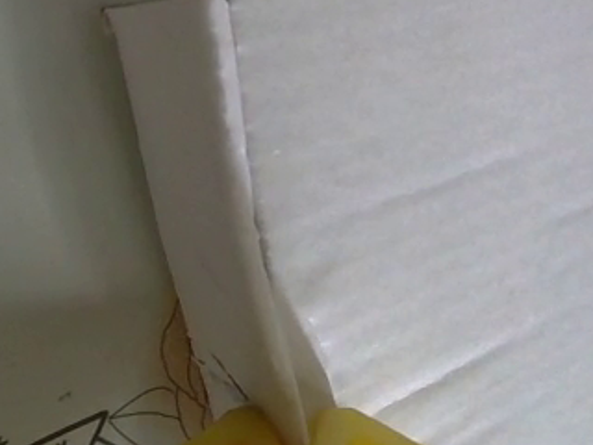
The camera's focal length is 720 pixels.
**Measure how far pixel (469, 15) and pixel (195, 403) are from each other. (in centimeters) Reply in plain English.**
Straight-line distance, pixel (469, 15) to pixel (195, 403): 7.4 cm.

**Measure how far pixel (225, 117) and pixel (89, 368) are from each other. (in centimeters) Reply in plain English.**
Straight-line distance, pixel (225, 117) to pixel (89, 368): 3.9 cm.

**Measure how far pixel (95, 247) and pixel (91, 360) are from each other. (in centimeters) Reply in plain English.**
Straight-line distance, pixel (95, 247) to pixel (91, 360): 1.6 cm.

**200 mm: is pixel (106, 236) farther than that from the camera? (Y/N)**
N.

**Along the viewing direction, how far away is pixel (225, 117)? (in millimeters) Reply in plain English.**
Measured from the camera, pixel (225, 117) is 91 mm away.

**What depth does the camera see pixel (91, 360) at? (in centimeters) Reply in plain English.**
The camera sees pixel (91, 360) at a depth of 9.8 cm.

